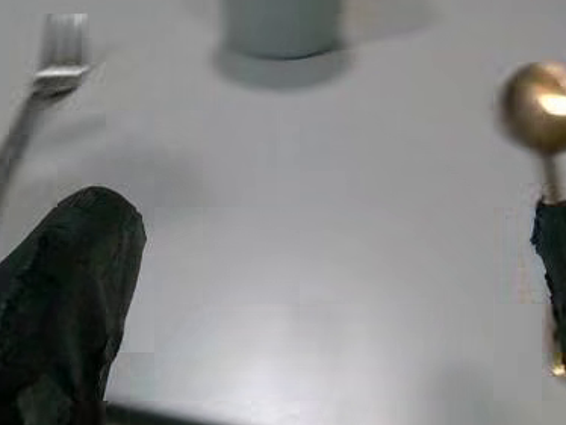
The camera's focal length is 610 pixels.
> Estimate how far from the lens the point at (82,77) is. [cm] Return JSON.
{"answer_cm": 33.7}
> Please verify whether the lens is less than 11 cm from the point at (27,277). Return JSON.
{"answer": true}
> Depth reading at the point at (218,335), in cm? Return JSON.
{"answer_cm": 21.4}
> If I'm looking through this camera, how far away is the point at (333,3), in cm? Return JSON.
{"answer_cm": 34.9}
> How far does the camera sit from the point at (495,152), in cm? Return JSON.
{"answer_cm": 28.1}
> how far away is the point at (344,341) from the camera in this shot
[cm] Return JSON.
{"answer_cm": 21.0}
> Can you estimate how far the point at (344,341) is from the point at (218,335), in cm? Return JSON.
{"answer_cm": 4.3}
> distance from camera to the point at (409,105), in cm? Return JSON.
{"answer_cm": 31.6}
